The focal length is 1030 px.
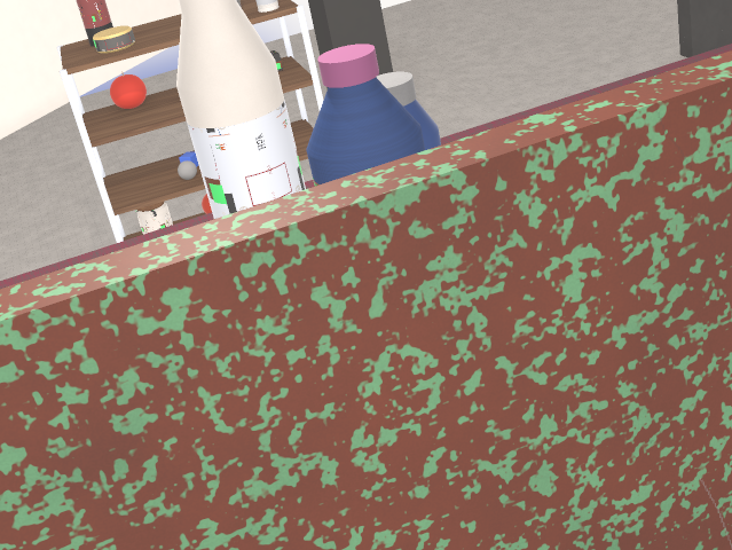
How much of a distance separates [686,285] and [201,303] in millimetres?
153

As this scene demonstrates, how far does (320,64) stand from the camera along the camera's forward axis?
0.526m

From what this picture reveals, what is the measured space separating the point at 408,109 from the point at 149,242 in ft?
1.156

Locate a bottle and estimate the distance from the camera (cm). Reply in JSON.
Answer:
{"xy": [228, 83], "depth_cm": 57.7}

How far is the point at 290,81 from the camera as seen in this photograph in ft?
7.464

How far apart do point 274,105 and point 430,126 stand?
94 millimetres

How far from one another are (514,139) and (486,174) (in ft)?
0.052

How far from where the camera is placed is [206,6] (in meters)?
0.571

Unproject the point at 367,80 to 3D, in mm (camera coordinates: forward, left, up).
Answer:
(523, -1, 99)

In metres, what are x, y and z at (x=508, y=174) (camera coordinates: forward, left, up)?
(0.286, -0.039, 0.028)

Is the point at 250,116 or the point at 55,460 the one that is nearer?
the point at 55,460

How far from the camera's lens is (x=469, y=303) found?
11.73 inches

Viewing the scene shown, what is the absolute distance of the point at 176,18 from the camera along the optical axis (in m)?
2.322

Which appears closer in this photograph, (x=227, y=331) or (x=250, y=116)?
(x=227, y=331)

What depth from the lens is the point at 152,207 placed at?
2418mm

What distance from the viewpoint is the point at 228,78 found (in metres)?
0.577

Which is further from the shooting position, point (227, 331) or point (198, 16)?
point (198, 16)

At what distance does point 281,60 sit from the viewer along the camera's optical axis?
2.454m
